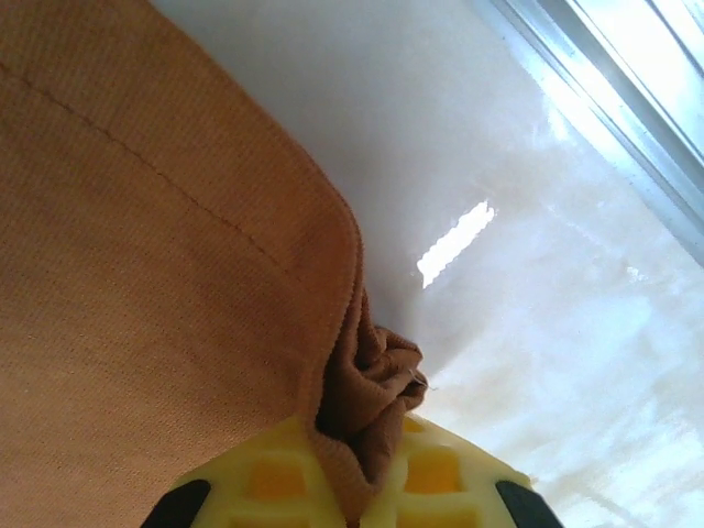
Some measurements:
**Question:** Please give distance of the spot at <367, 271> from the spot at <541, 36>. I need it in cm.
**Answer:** 4.7

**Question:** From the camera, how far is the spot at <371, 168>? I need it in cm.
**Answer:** 7.2

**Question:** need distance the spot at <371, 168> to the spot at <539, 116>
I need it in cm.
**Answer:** 2.9

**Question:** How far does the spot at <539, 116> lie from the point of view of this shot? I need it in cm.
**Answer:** 7.1

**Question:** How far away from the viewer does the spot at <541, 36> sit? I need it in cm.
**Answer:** 6.6

